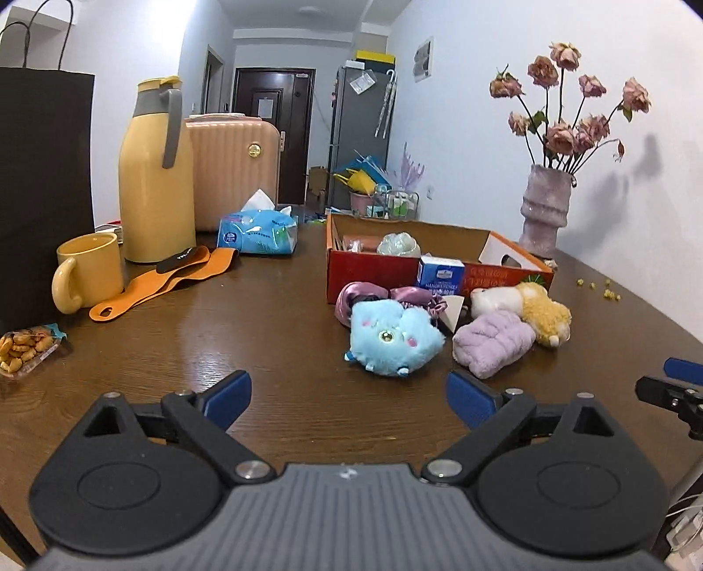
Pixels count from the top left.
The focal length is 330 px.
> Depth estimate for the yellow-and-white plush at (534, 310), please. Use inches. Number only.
14.1
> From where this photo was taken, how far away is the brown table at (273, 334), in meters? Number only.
0.338
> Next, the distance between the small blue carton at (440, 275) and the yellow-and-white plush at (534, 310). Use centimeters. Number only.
13.0
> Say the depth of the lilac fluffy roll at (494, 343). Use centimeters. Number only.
29.7
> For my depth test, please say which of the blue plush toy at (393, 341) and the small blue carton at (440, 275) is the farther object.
small blue carton
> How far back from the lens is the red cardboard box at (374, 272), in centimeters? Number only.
39.5
